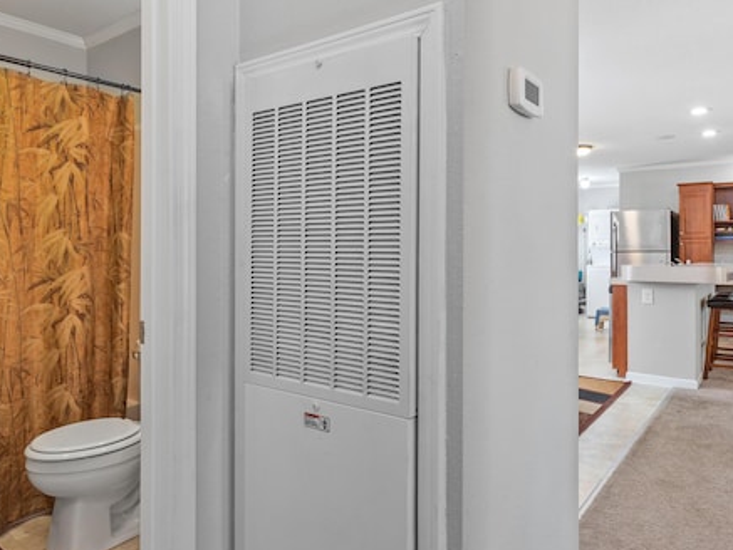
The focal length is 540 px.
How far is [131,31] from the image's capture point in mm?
2790

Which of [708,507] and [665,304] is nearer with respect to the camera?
[708,507]

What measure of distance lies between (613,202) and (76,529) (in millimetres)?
9474

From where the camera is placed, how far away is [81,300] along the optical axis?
104 inches

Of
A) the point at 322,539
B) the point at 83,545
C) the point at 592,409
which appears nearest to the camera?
the point at 322,539

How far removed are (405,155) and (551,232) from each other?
0.52 m

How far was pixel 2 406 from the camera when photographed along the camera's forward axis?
2.43 meters

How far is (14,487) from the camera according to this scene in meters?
2.48

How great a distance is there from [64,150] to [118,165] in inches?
8.8

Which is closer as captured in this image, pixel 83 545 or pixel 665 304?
pixel 83 545

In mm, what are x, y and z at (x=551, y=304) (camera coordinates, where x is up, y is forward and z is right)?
(-75, 1348, 475)

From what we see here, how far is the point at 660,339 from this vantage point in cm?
450

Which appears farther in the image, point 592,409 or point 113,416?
point 592,409

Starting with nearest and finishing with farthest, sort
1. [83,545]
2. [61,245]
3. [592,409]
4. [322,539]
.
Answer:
[322,539] → [83,545] → [61,245] → [592,409]

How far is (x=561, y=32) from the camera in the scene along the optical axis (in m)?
1.37

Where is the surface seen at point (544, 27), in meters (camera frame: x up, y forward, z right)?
(0.60, 1.28, 0.43)

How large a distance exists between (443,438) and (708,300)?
455cm

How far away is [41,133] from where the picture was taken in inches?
98.6

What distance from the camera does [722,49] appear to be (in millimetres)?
3204

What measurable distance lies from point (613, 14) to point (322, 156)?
2463 millimetres

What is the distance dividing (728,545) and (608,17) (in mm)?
2628

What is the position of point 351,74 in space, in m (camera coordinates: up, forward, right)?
(0.41, 1.11, -0.03)

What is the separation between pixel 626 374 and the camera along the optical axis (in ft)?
15.4
